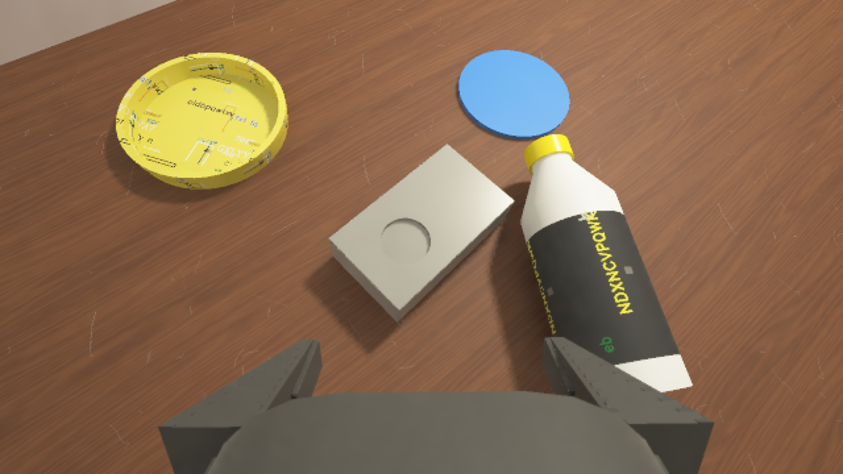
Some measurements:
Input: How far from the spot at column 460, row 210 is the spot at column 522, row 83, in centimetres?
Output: Around 15 cm.
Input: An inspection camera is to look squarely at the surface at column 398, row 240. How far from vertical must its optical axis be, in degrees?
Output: Around 0 degrees.
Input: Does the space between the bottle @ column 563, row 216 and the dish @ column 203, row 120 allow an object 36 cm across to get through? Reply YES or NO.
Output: NO.
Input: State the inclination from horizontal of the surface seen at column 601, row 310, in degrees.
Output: Around 30 degrees.
